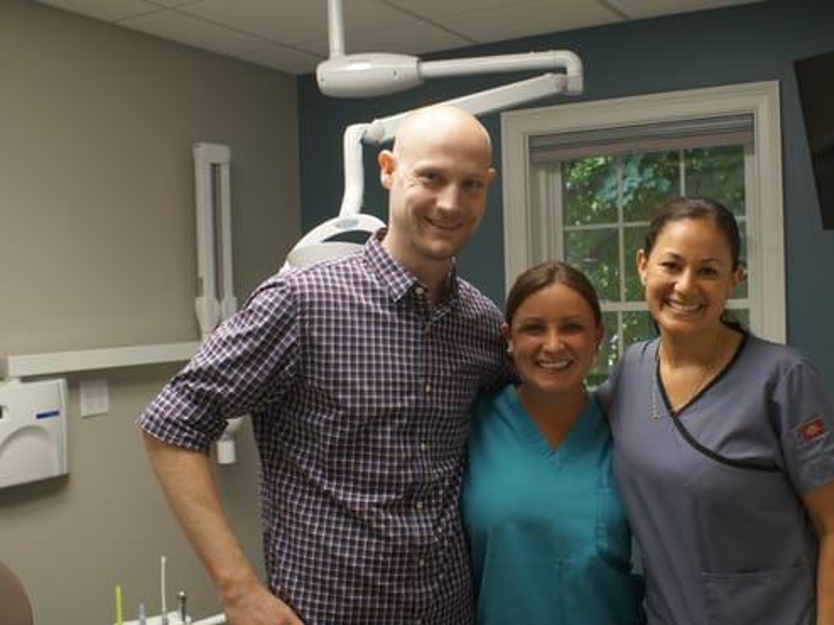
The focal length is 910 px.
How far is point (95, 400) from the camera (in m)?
3.018
